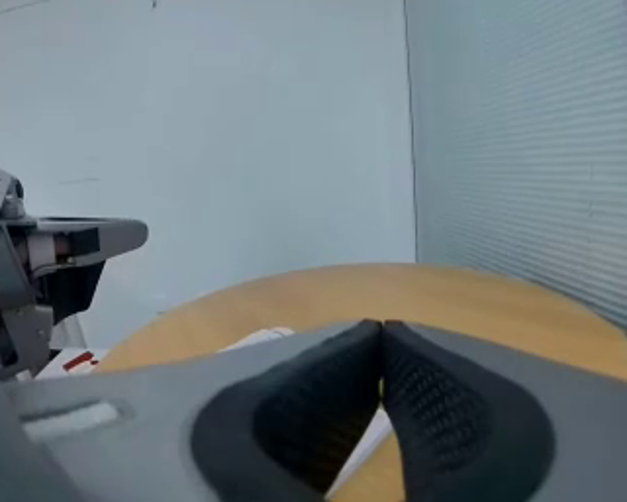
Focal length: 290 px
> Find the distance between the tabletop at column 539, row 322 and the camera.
20.0 inches.
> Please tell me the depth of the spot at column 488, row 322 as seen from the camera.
21.9 inches.
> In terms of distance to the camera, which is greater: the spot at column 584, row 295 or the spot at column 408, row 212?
The spot at column 408, row 212.
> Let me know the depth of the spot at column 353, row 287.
33.4 inches.
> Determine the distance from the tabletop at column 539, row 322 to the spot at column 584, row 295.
8.1 inches.
